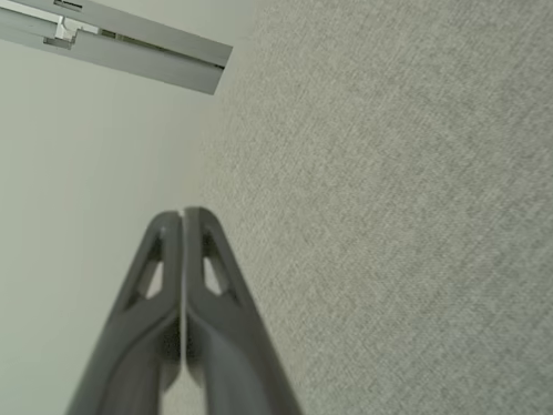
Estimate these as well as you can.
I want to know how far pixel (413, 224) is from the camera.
20.5 cm
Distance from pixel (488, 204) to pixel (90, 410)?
14.8 cm
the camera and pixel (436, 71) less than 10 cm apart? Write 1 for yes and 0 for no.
0
